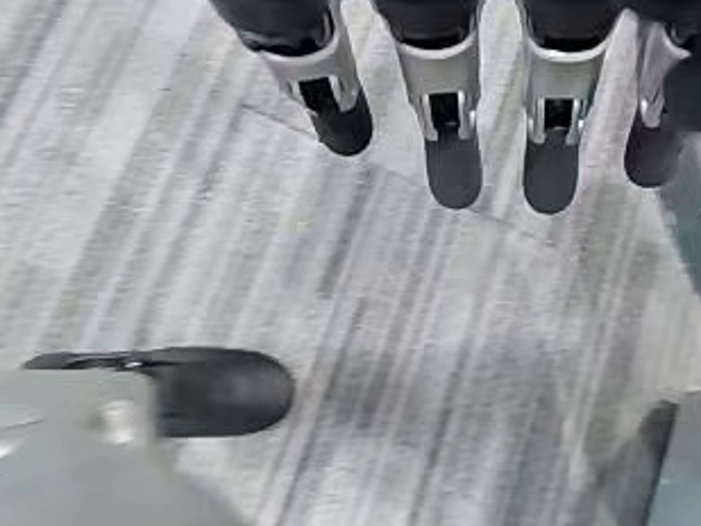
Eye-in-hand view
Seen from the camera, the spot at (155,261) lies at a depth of 57.1 centimetres.
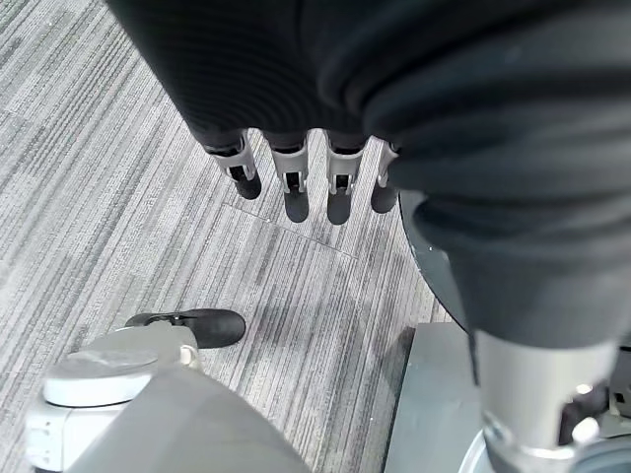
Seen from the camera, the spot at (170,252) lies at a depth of 53.0 centimetres.
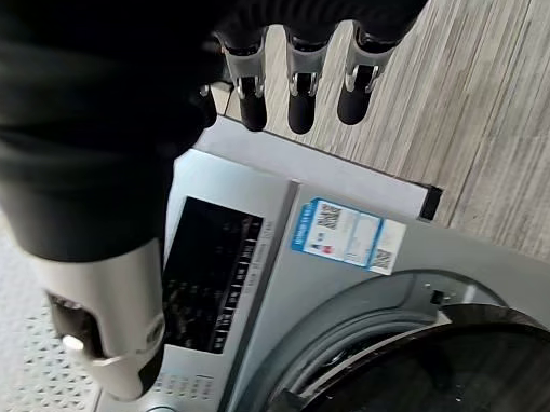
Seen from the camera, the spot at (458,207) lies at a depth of 93.7 centimetres.
